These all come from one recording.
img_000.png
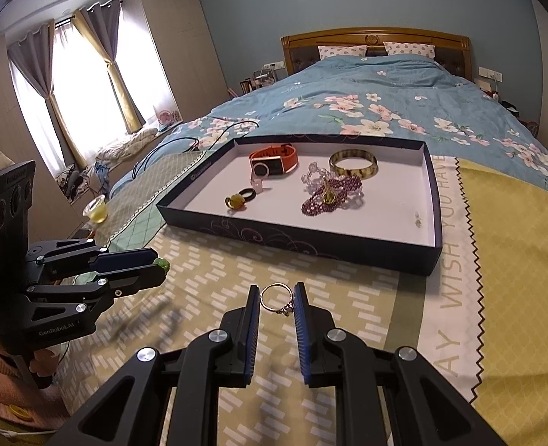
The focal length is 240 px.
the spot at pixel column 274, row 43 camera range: 196.4 cm.
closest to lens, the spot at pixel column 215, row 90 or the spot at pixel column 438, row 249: The spot at pixel column 438, row 249.
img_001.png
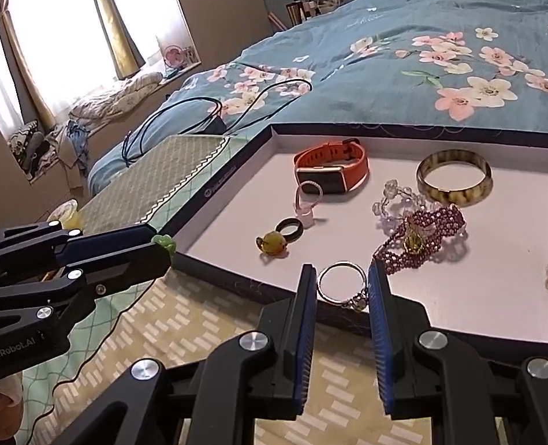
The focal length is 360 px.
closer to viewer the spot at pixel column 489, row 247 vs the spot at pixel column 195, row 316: The spot at pixel column 489, row 247.
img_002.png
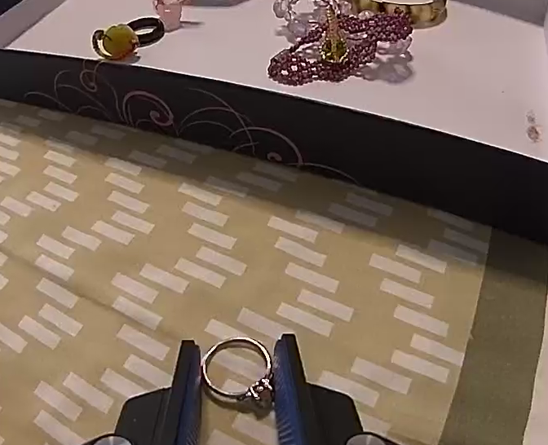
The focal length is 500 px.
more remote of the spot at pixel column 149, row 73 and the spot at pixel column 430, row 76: The spot at pixel column 430, row 76.
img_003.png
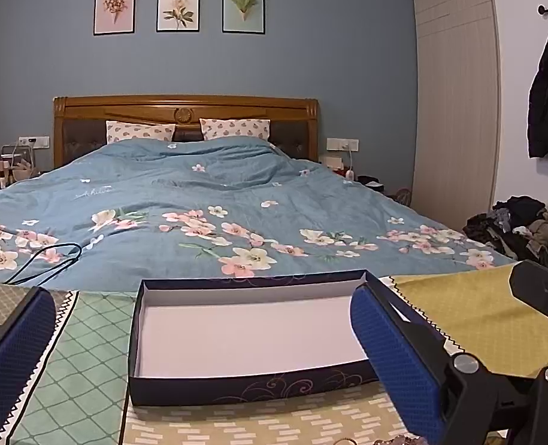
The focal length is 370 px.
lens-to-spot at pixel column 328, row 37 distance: 239.1 cm.
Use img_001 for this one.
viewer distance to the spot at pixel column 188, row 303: 26.2 cm.
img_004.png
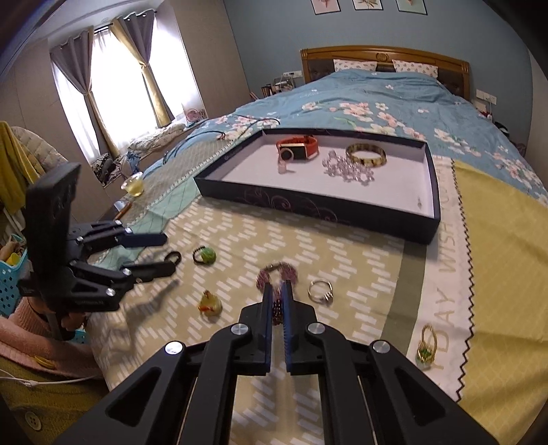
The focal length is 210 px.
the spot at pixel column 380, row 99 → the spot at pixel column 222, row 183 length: 98.2 cm.
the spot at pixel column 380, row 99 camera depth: 76.2 cm.
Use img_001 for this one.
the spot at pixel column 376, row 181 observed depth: 29.0 cm.
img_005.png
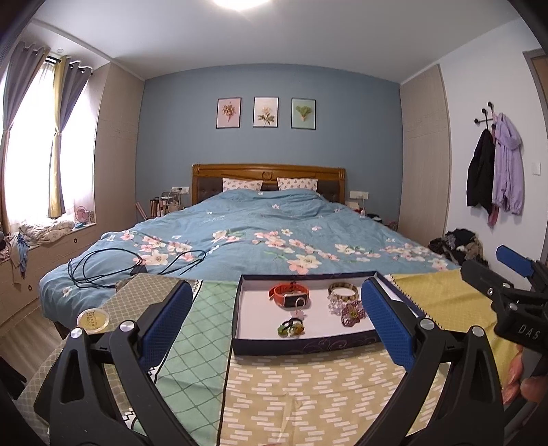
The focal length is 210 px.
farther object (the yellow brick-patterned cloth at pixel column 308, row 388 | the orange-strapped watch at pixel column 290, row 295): The orange-strapped watch.
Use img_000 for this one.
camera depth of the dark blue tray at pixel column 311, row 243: 18.1 cm.
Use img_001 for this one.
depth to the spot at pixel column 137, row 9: 216.8 cm.
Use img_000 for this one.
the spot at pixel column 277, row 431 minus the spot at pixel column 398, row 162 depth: -17.2 cm.
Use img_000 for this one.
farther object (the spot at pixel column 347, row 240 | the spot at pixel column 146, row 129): The spot at pixel column 146, row 129.
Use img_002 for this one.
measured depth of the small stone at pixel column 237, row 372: 12.8 cm.
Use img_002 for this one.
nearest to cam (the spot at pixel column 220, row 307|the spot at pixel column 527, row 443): The spot at pixel column 527, row 443.
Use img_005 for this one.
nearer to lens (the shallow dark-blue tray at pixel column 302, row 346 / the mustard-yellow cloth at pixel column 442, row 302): The shallow dark-blue tray.
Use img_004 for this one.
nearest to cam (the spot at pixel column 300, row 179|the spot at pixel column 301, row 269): The spot at pixel column 301, row 269.
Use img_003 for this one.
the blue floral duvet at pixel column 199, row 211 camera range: 101.5 cm.
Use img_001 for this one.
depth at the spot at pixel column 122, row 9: 208.1 cm.
